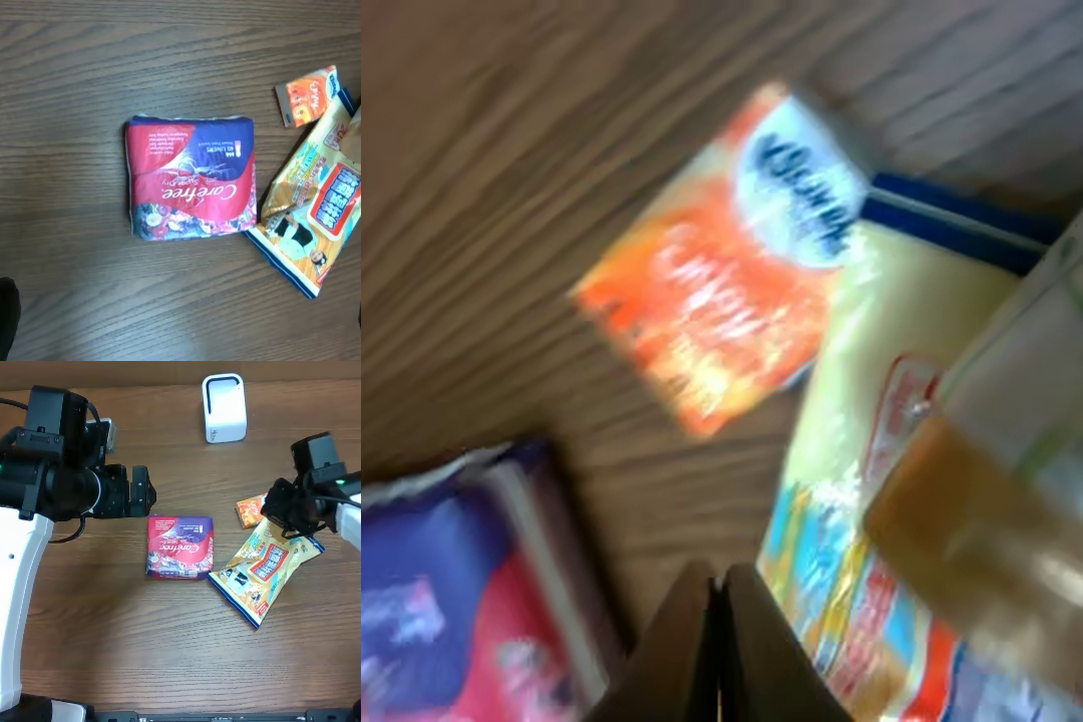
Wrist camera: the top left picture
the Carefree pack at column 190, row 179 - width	5.2 inches
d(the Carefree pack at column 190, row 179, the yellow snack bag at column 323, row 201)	7.0 inches
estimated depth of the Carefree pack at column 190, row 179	12.6 inches
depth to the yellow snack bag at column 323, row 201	15.4 inches
